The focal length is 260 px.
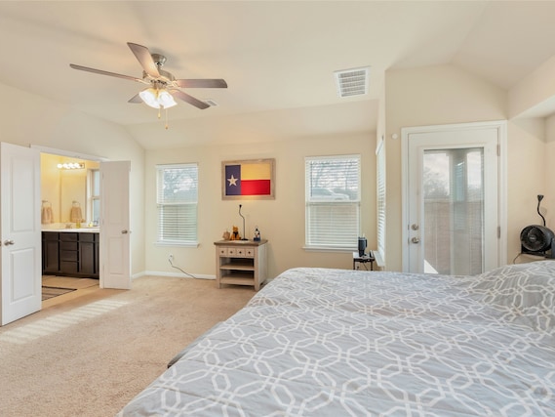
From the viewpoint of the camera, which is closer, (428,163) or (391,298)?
(391,298)

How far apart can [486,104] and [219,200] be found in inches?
159

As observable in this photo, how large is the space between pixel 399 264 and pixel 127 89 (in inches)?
153

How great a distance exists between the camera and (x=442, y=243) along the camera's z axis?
106 inches

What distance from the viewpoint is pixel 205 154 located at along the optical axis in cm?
493

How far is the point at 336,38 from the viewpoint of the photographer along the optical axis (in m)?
2.28

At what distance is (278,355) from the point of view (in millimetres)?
1037

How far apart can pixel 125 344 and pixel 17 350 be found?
94 centimetres

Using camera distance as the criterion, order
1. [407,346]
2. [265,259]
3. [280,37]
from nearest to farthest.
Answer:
[407,346] < [280,37] < [265,259]

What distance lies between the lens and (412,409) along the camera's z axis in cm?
75

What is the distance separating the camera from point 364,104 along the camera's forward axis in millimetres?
3584

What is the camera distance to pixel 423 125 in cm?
269

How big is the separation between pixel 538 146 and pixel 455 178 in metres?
0.76

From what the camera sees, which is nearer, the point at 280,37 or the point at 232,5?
the point at 232,5

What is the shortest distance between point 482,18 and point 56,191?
7544mm

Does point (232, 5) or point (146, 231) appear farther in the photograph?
point (146, 231)

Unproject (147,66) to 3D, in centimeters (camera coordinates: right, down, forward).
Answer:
(-106, -116, 219)

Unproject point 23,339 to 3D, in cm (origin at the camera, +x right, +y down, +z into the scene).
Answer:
(-254, 131, 274)

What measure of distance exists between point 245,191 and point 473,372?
13.5 ft

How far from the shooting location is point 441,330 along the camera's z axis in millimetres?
1199

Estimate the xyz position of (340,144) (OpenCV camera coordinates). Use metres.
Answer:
(1.06, -1.07, 4.27)

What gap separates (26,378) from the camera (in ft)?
6.92

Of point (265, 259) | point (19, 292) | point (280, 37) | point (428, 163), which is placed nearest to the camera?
point (280, 37)
